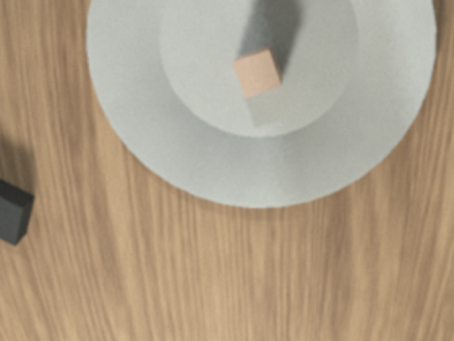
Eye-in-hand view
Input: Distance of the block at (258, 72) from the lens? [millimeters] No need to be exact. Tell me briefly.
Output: 318 mm from the camera.
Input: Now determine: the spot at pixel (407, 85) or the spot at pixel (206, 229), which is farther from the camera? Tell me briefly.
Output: It's the spot at pixel (206, 229).
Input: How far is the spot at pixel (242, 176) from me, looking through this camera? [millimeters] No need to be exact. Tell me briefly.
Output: I'd estimate 364 mm.
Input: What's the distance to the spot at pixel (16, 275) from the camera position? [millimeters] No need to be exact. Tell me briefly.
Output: Maybe 445 mm.
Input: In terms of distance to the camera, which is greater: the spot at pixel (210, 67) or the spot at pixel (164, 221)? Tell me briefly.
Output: Probably the spot at pixel (164, 221).
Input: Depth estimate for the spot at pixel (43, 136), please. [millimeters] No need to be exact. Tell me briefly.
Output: Around 389 mm.
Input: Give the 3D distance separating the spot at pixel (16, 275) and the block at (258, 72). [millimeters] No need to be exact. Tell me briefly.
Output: Just about 297 mm.
